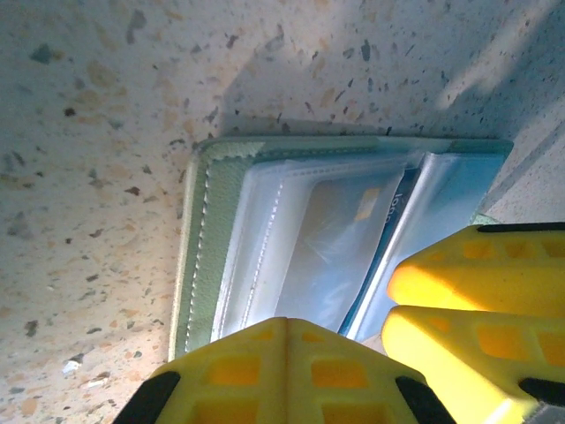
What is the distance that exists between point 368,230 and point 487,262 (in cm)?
3.9

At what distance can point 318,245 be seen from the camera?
106mm

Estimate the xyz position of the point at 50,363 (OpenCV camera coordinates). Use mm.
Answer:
(-52, 34, 77)

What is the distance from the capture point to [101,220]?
0.07 meters

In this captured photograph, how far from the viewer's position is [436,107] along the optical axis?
0.12 m

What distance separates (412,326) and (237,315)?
0.05 metres

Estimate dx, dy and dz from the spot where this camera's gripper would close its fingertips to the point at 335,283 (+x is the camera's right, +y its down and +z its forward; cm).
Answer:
(1.8, -0.8, 3.1)

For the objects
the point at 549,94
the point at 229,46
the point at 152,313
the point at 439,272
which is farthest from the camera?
the point at 549,94

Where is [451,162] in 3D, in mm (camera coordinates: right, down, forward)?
(63, -18, 127)

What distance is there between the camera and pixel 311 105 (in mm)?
83

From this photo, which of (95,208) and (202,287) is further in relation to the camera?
(202,287)

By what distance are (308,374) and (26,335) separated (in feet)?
0.19

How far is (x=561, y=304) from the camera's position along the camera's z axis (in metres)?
0.10

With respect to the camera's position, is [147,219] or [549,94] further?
[549,94]

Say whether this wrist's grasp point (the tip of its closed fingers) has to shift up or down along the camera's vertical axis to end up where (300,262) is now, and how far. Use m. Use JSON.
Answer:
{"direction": "up", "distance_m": 0.019}

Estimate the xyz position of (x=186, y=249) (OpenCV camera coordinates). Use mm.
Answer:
(-23, 9, 82)

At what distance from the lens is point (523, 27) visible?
4.81 inches

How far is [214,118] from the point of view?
7.0 centimetres

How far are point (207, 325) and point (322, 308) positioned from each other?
0.05 meters

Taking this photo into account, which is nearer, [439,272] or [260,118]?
[260,118]

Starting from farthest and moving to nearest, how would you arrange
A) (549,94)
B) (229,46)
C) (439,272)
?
(549,94), (439,272), (229,46)

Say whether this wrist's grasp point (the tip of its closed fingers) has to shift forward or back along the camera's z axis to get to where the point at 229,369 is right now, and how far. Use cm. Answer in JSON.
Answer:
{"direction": "back", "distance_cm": 2.2}

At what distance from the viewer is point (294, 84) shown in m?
0.08

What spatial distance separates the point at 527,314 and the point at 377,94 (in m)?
0.08

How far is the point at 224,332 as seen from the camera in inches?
3.98

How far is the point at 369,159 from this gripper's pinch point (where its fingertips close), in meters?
0.06

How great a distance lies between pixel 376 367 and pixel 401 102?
0.07 metres
